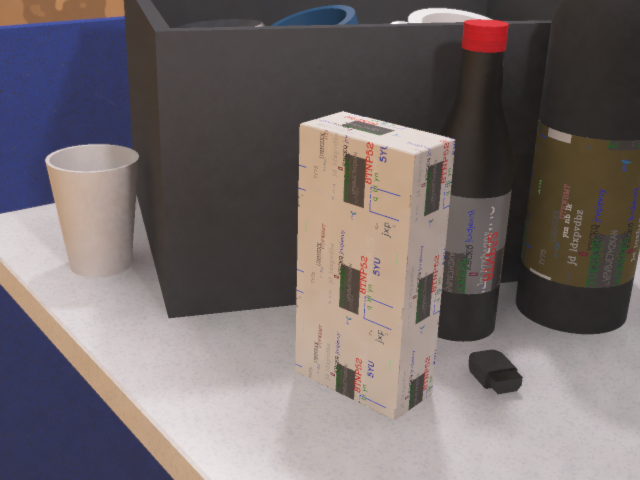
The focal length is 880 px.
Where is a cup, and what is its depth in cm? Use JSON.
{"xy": [95, 206], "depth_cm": 71.1}
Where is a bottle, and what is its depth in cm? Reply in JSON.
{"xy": [477, 187], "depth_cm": 61.2}
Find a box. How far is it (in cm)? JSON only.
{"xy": [371, 258], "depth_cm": 53.7}
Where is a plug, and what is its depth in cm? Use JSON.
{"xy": [494, 371], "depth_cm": 59.7}
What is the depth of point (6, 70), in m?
1.047
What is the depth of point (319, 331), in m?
0.587
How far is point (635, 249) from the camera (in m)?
0.663
